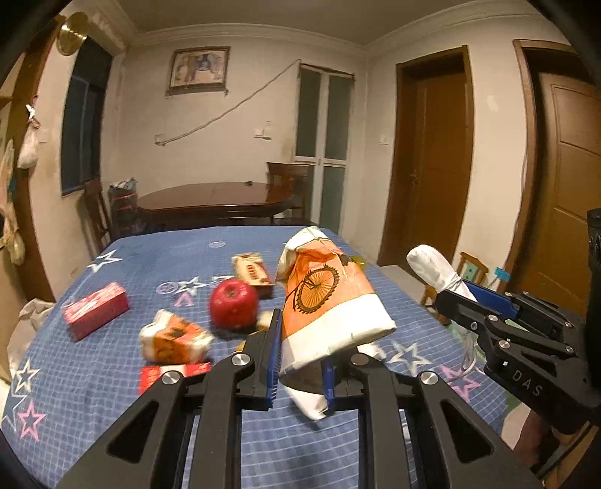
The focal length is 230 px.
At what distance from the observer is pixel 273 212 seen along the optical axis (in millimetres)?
1233

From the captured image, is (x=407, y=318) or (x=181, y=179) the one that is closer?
(x=407, y=318)

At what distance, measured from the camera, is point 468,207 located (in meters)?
1.22

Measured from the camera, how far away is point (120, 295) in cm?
30.5

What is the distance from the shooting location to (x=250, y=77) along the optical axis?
172.3cm

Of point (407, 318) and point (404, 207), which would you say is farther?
point (404, 207)

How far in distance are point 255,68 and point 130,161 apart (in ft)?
5.08

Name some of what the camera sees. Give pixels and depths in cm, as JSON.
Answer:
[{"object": "cup", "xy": [330, 301], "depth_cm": 9.1}]

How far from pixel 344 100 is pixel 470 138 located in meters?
1.54

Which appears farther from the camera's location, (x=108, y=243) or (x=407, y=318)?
(x=108, y=243)

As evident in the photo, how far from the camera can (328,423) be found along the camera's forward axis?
0.651 feet

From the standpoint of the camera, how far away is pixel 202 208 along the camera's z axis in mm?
1059

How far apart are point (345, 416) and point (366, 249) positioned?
240.2cm

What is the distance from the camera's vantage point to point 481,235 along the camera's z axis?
1137mm

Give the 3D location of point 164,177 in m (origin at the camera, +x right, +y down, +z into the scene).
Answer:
(-1.330, -0.772, 1.882)

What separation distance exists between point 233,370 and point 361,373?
4.4cm

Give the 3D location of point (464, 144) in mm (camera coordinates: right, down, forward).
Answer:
(1260, -859, 1288)

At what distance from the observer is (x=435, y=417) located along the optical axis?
0.05 m
